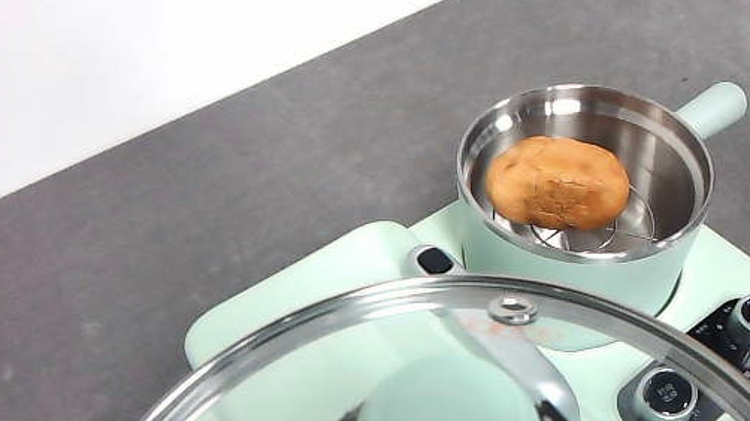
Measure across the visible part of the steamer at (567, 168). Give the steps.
Real size ~ 15.5 cm
Edges: (460, 142), (708, 202)
Size in pixels = sqrt((708 - 460)**2 + (202 - 142)**2) = 255 px
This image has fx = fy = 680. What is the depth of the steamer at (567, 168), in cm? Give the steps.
Depth = focal length * real size / size in pixels = 680 * 15.5 / 255 = 41.3 cm
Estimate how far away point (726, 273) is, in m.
0.472
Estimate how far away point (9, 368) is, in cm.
51.1
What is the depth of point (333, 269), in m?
0.445
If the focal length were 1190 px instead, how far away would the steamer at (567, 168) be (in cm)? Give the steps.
Depth = focal length * real size / size in pixels = 1190 * 15.5 / 255 = 72.3 cm
